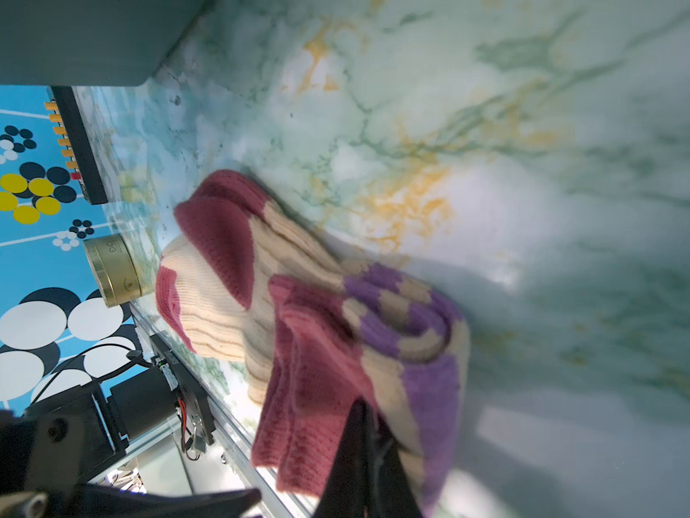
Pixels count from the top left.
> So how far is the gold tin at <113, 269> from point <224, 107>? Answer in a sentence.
The distance of the gold tin at <113, 269> from point <224, 107> is about 41.6 cm.
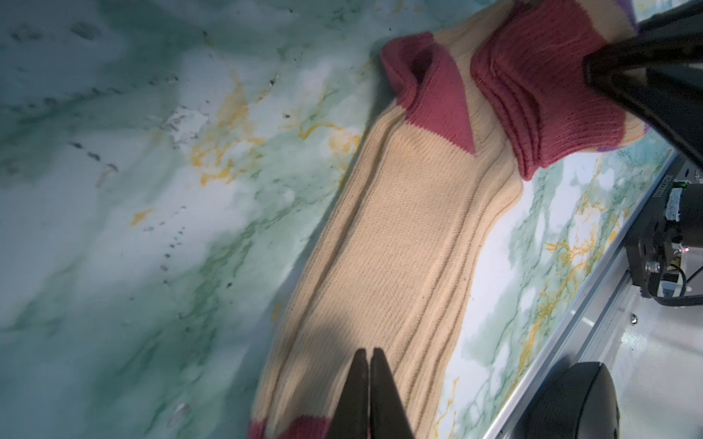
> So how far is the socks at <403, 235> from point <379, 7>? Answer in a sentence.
The distance of the socks at <403, 235> from point <379, 7> is about 9.2 cm.
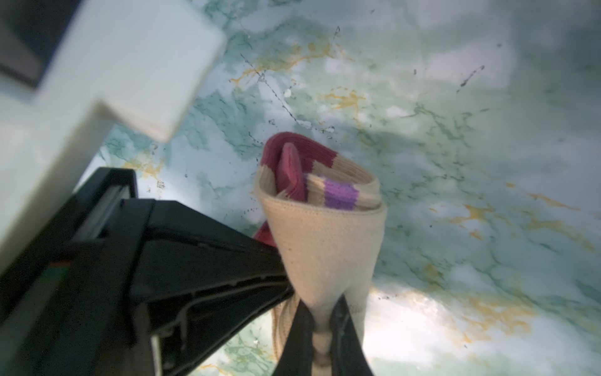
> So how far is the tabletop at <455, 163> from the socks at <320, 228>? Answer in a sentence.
The distance of the tabletop at <455, 163> from the socks at <320, 228> is about 8.1 cm.
